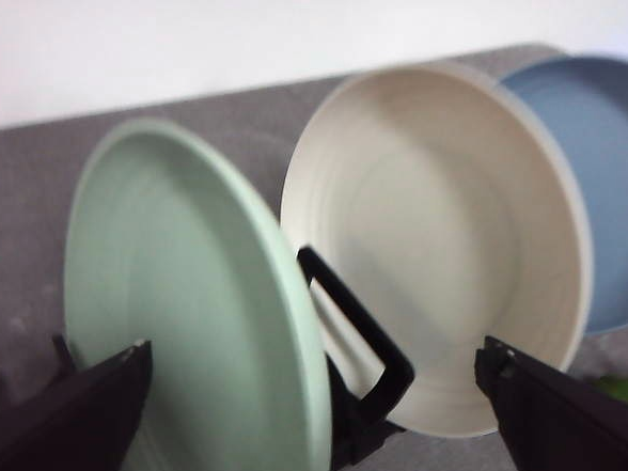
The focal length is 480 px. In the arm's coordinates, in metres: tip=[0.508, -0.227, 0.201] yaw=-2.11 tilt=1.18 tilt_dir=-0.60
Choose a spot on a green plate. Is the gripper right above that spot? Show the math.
Green plate: at (179, 261)
Spot straight below the gripper: (308, 393)
Offset right in the picture ≈ -0.056 m
Offset up in the picture ≈ 0.086 m
Picture right, in the arm's axes = (cos(yaw), sin(yaw)) = (cos(-2.11), sin(-2.11)) = (-0.513, -0.858)
Picture up, in the arm's axes = (-sin(yaw), cos(yaw)) = (0.858, -0.513)
Move = offset right · picture right + offset up · picture up = -0.056 · (-0.513, -0.858) + 0.086 · (0.858, -0.513) = (0.103, 0.004) m
Goal = tip + move = (0.508, -0.227) + (0.103, 0.004) = (0.611, -0.223) m
Length of the move = √(0.103² + 0.004²) = 0.103 m
Lined up (within 0.02 m)? 0.103 ≥ 0.02, so no
